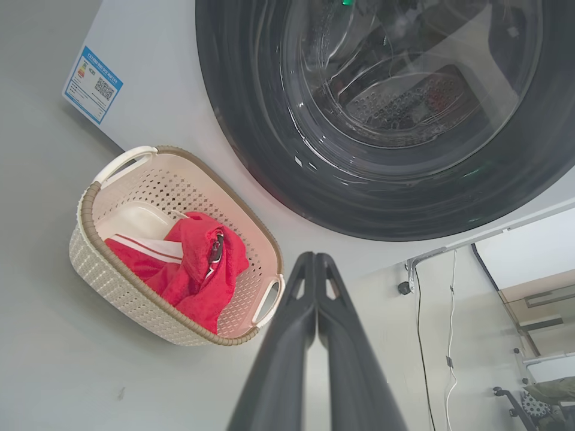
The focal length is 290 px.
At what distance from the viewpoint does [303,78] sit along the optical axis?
1.309ft

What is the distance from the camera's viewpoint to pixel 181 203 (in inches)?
20.21

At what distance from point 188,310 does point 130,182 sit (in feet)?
0.660

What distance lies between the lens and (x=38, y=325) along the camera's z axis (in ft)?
1.180

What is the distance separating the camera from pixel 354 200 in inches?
16.13

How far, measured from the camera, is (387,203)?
0.401m

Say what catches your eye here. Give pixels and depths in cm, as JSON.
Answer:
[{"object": "perforated drum", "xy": [405, 108], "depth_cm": 39.1}]

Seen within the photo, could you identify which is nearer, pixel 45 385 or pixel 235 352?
pixel 45 385

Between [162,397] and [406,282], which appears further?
[406,282]

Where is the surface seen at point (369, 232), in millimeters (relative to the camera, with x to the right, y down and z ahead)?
(122, 26, 427)

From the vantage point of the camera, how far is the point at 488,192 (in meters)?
0.342

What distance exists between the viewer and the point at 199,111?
424mm

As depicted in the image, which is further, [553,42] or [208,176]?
[208,176]

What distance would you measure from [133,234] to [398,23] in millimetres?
482

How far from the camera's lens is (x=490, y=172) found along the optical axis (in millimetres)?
339

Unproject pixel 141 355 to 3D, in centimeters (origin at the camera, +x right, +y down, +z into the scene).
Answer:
(-20.3, 19.6, 42.5)

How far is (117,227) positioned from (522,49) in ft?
1.914

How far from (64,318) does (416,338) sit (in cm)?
117.4
